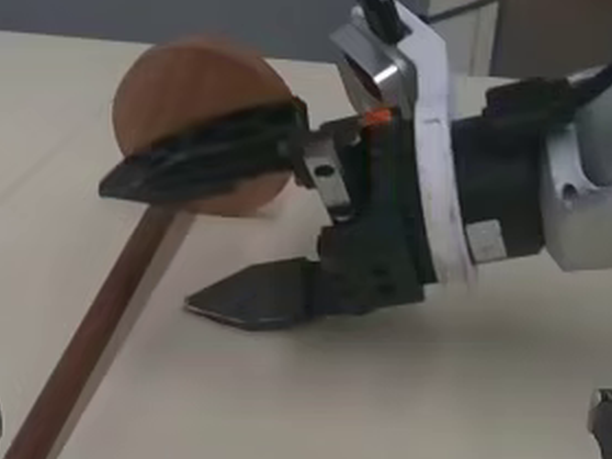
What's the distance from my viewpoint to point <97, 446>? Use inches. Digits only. 10.8
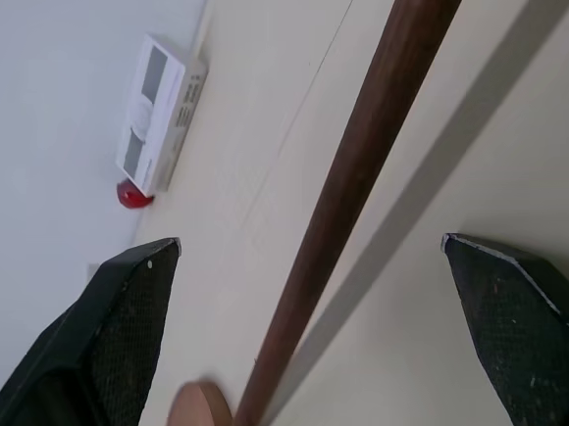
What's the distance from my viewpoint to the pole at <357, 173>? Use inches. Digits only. 3.2
